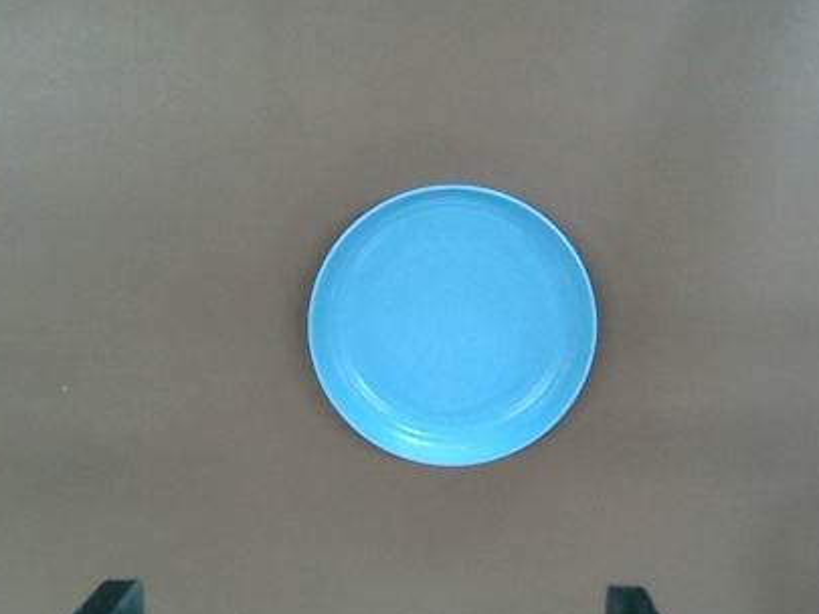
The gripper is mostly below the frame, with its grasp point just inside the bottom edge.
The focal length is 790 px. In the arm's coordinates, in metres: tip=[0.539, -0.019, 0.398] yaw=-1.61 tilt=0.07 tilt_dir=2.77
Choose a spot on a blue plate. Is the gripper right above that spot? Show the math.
Blue plate: pixel (449, 324)
Spot straight below the gripper: (425, 302)
Gap right in the image ≈ 0.017 m
Gap up in the image ≈ -0.016 m
Image right, in the arm's axes = (cos(yaw), sin(yaw)) = (cos(-1.61), sin(-1.61)) = (-0.039, -0.999)
Image up, in the arm's axes = (-sin(yaw), cos(yaw)) = (0.999, -0.039)
Move = gap right · image right + gap up · image up = 0.017 · (-0.039, -0.999) + (-0.016) · (0.999, -0.039) = (-0.017, -0.016) m
New position = tip + move = (0.539, -0.019) + (-0.017, -0.016) = (0.522, -0.035) m
Length of the move = √((-0.017)² + (-0.016)²) = 0.023 m
Lined up (within 0.02 m)? 0.023 ≥ 0.02, so no
